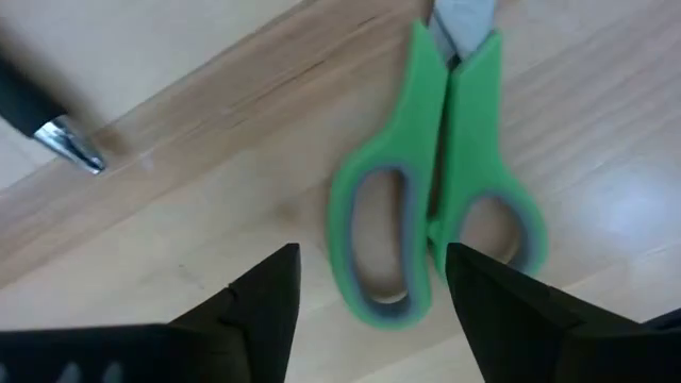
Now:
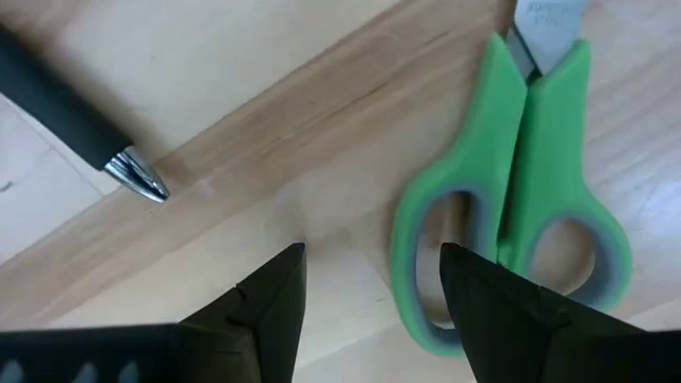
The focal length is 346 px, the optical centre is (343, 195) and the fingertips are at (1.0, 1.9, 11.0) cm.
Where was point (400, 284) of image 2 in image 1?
[338, 260]
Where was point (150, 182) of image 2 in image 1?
[86, 152]
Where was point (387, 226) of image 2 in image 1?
[324, 203]
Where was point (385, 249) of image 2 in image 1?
[323, 226]
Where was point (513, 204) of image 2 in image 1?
[441, 185]
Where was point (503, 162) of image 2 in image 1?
[429, 143]
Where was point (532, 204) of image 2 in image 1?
[456, 182]
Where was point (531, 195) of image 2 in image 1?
[455, 173]
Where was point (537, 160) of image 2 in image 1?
[459, 140]
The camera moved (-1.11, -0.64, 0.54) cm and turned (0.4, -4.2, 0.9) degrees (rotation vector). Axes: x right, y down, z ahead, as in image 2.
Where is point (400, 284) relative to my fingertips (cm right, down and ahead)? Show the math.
Same point in image 1: (338, 260)
Lens distortion: small
Corrected for the turn = (338, 260) rotated by (-0.4, 4.2, -0.9) degrees = (364, 262)
Disparity in x = 364 - 400 = -36 px
Pixels from centre = 364 - 343 = 21 px
Depth = (focal length · move right - pixels from centre · move ahead) / disparity = (346 · (-1.11) - 21 · 0.54) / (-36) = (-384.06 - 11.34) / (-36) = -395.4 / (-36) = 11.0 cm
Right of the camera = (x - centre x) · depth / focal length = (400 - 343) · 11.0 / 346 = 1.8 cm
Down from the camera = (y - centre y) · depth / focal length = (284 - 195) · 11.0 / 346 = 2.8 cm
From the fingertips = (right, down, depth) - fingertips = (1.8, 2.8, 11.0) - (1.0, 1.9, 11.0) = (0.8, 0.9, 0.0) cm
Is that point where the fingertips would close? yes
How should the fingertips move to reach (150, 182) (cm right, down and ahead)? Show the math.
Same point in image 1: (86, 152)
Lens distortion: small
Corrected for the turn = (86, 152) rotated by (-0.4, 4.2, -0.9) degrees = (123, 160)
Disparity in x = 123 - 150 = -27 px
Pixels from centre = 123 - 343 = -220 px
Depth = (focal length · move right - pixels from centre · move ahead) / disparity = (346 · (-1.11) - (-220) · 0.54) / (-27) = (-384.06 - (-118.8)) / (-27) = -265.26 / (-27) = 9.8 cm
Right of the camera = (x - centre x) · depth / focal length = (150 - 343) · 9.8 / 346 = -5.5 cm
Down from the camera = (y - centre y) · depth / focal length = (182 - 195) · 9.8 / 346 = -0.4 cm
From the fingertips = (right, down, depth) - fingertips = (-5.5, -0.4, 9.8) - (1.0, 1.9, 11.0) = (-6.5, -2.3, -1.2) cm
Is that point where the fingertips would close? no
